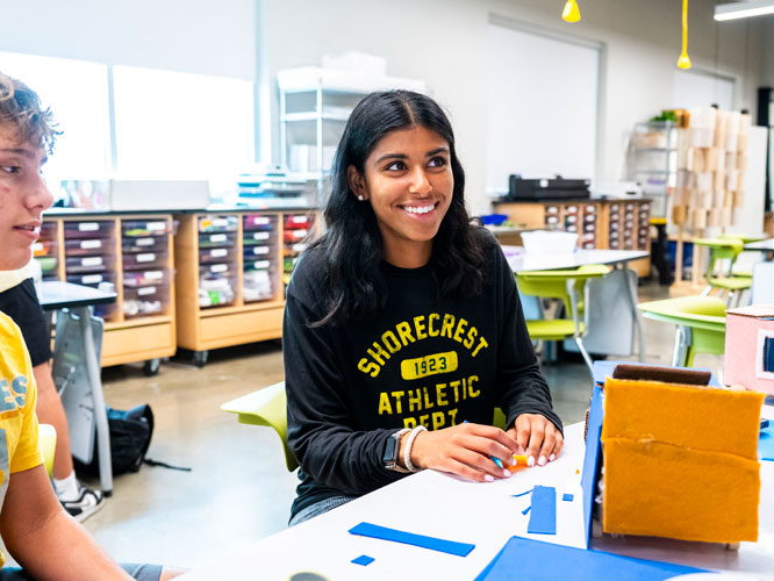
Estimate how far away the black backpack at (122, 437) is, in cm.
331.1
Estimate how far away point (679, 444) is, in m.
0.928
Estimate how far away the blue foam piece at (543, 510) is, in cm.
107.3
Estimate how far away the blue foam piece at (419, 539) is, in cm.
99.6
